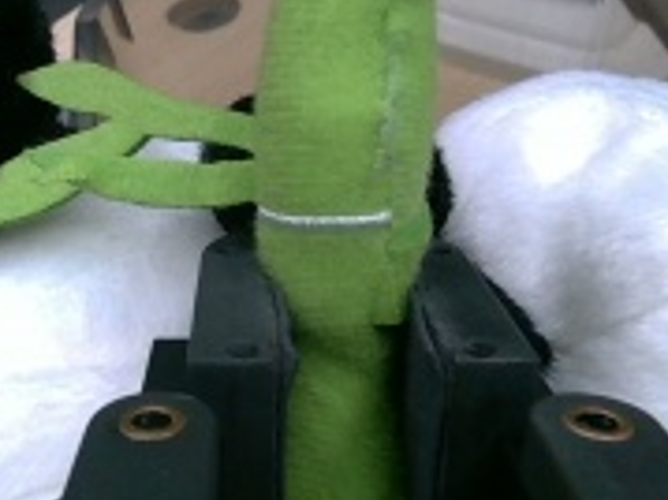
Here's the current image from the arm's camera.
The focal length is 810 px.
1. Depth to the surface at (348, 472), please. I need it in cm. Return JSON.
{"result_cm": 8.8}
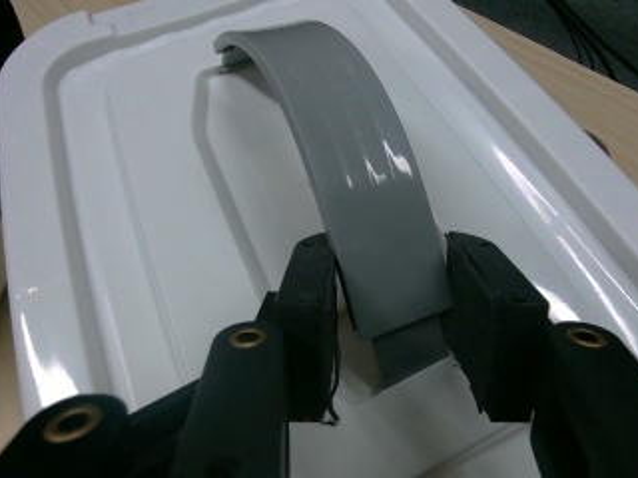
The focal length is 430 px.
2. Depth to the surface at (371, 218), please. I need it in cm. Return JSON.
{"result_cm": 9.9}
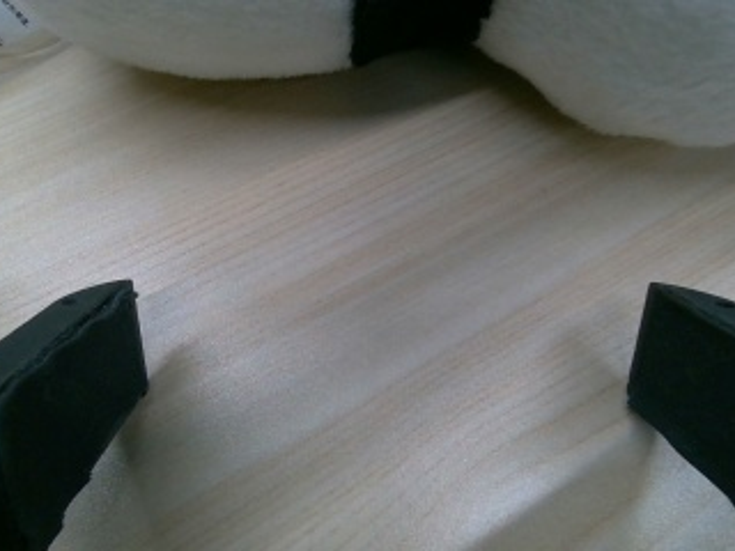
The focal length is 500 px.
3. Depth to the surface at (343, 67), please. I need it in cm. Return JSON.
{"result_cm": 11.5}
